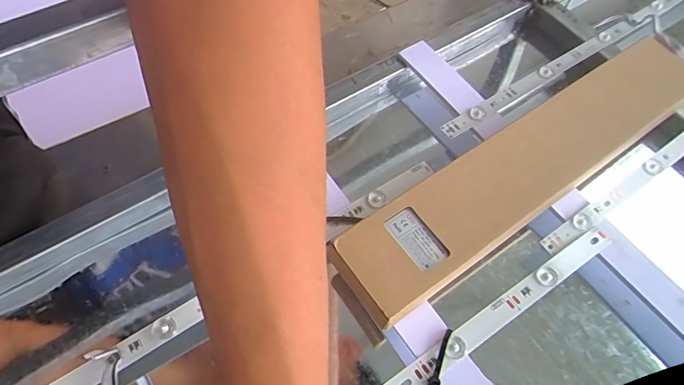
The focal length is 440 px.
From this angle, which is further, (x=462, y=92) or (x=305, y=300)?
(x=462, y=92)

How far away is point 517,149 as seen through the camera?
307mm

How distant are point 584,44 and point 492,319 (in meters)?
0.26

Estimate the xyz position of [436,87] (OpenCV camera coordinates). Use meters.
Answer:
(0.076, -0.084, 0.352)

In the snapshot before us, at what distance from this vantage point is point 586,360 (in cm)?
27.1

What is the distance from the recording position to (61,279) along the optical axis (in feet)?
1.03

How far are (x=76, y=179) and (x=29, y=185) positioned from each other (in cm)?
3.0

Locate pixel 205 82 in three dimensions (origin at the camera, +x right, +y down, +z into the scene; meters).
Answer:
(-0.048, -0.039, 0.157)

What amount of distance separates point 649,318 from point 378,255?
0.18 meters

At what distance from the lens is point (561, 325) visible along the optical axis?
0.927 feet

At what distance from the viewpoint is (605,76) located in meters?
0.35

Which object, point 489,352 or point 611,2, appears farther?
point 611,2

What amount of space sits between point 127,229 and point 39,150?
0.10 m

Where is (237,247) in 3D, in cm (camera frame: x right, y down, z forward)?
(-4.0, 2.1, 16.9)

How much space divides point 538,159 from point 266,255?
8.29 inches

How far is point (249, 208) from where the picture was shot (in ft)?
0.54

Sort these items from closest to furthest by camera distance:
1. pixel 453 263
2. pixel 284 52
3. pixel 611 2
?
pixel 284 52, pixel 453 263, pixel 611 2

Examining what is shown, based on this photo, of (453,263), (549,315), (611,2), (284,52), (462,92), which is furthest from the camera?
(611,2)

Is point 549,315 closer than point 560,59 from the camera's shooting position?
Yes

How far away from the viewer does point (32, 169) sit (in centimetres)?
33.3

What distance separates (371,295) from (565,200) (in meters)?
0.16

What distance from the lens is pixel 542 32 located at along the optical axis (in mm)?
406

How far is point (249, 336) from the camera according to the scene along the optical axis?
17.3 centimetres
